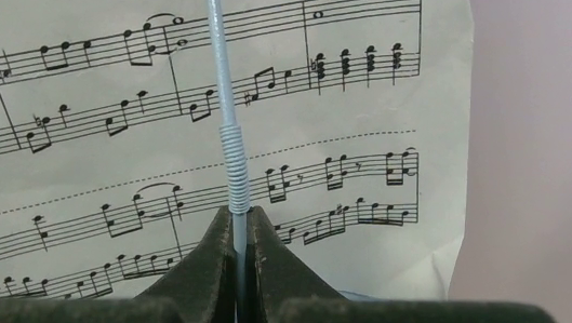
Q1. Who's closer to the camera, point [119, 144] or point [444, 128]?
A1. point [119, 144]

Q2. Who's closer to the camera, point [560, 299] or point [43, 63]?
A2. point [43, 63]

Q3. Who's closer to the camera, point [256, 241] or point [544, 22]?
A3. point [256, 241]

Q4. Has point [53, 65] got more than 60 millimeters of space between it and the camera?
A4. yes

